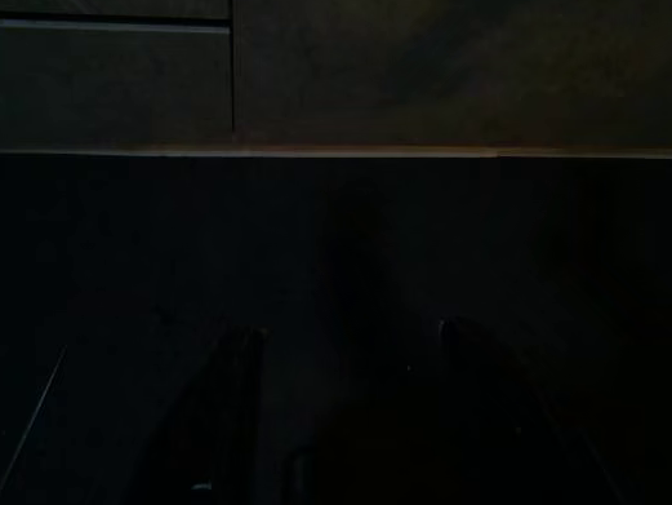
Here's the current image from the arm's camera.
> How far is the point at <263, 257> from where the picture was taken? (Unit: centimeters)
~69 cm
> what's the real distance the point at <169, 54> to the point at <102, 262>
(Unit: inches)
~14 in
